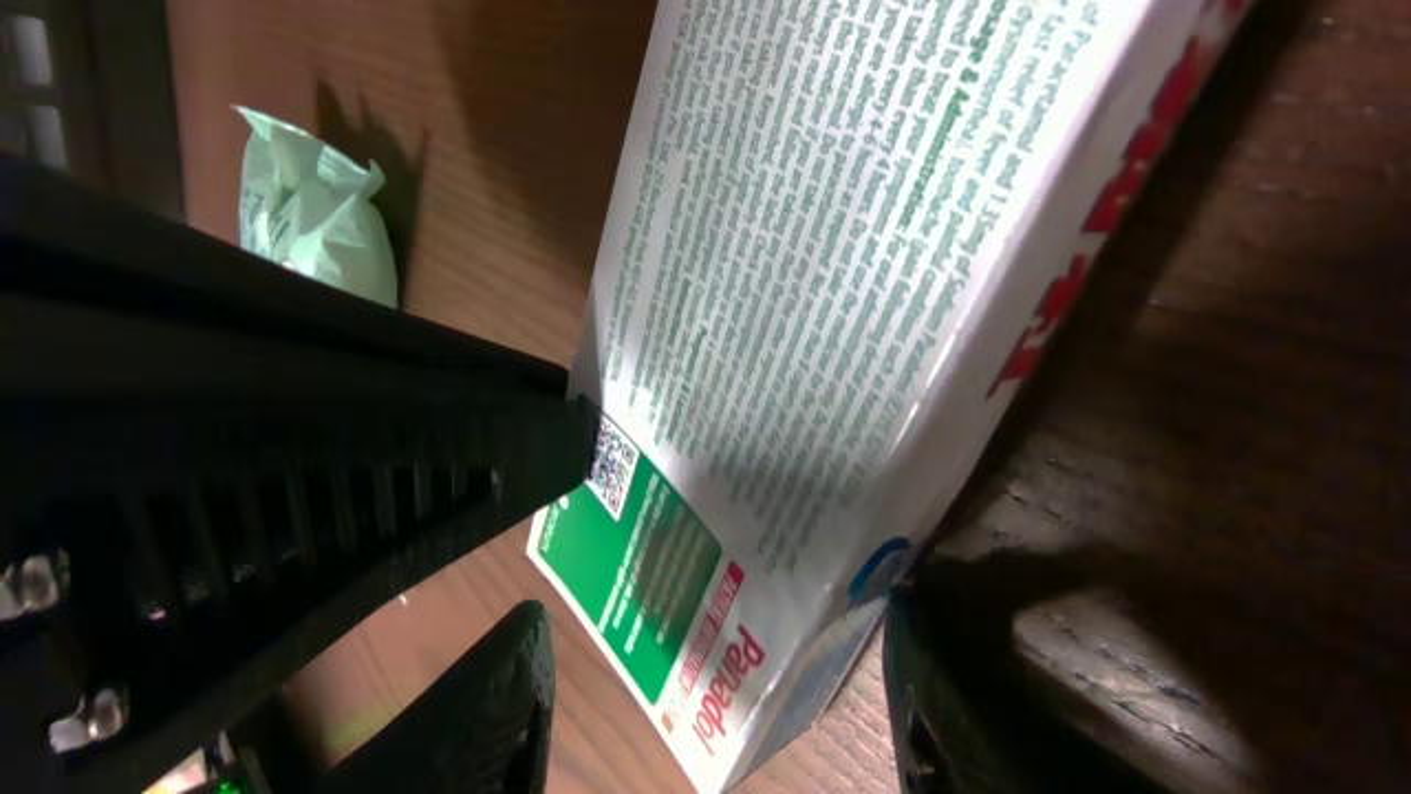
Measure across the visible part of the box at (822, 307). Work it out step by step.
Real span ≈ 5.4 cm
Edge pixels: (616, 185), (1001, 413)
Span in the image = sqrt((1001 - 616)^2 + (413 - 185)^2) = 447 px
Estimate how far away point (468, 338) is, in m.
0.104
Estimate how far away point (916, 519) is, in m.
0.079
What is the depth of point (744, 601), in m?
0.088
